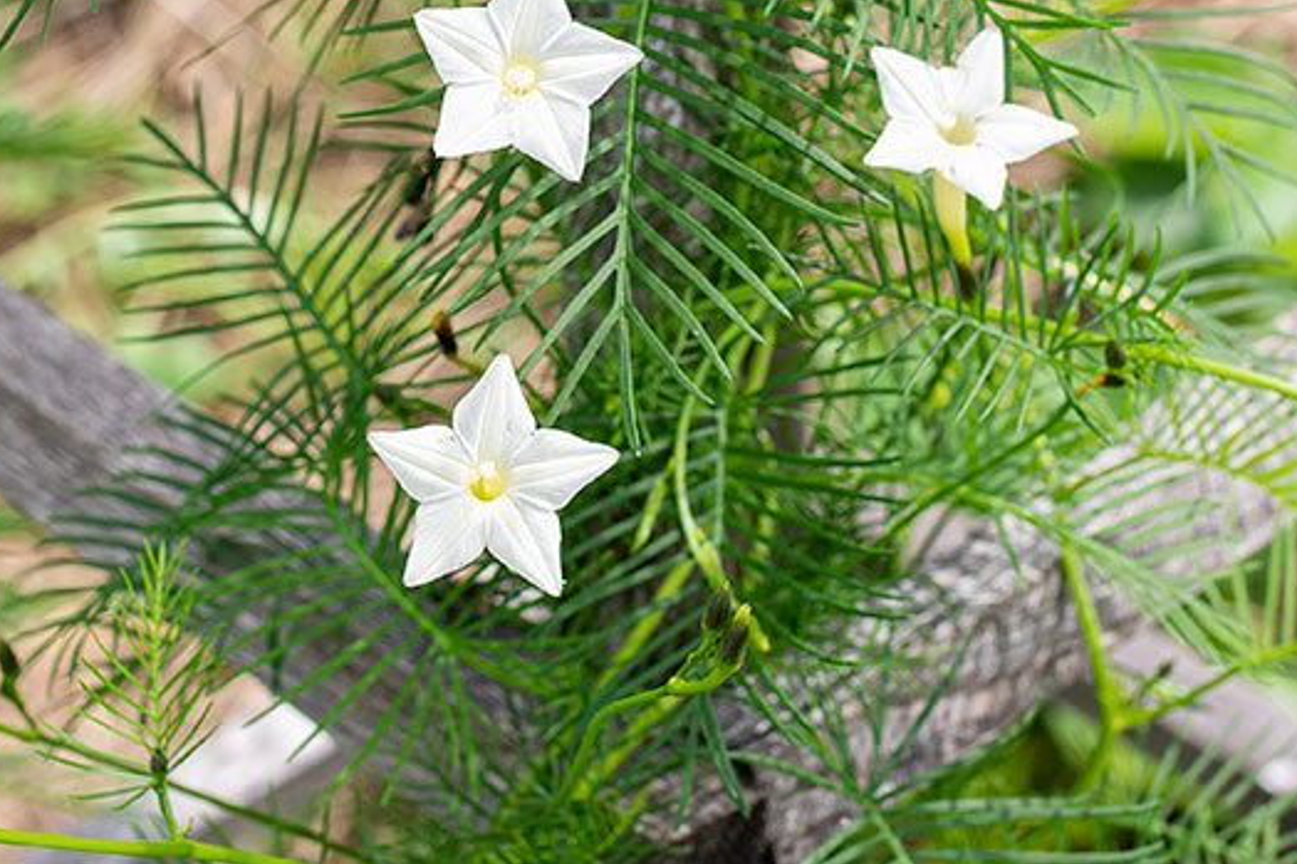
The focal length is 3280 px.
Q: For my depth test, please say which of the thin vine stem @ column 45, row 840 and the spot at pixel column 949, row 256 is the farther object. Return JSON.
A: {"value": "spot at pixel column 949, row 256"}
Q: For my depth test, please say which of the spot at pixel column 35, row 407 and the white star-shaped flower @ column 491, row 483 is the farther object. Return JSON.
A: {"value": "spot at pixel column 35, row 407"}
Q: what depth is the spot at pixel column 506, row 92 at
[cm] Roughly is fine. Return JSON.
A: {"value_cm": 28}
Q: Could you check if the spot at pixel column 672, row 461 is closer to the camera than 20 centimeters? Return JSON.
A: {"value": false}
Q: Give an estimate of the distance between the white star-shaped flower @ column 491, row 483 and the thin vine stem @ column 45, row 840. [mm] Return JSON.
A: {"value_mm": 49}
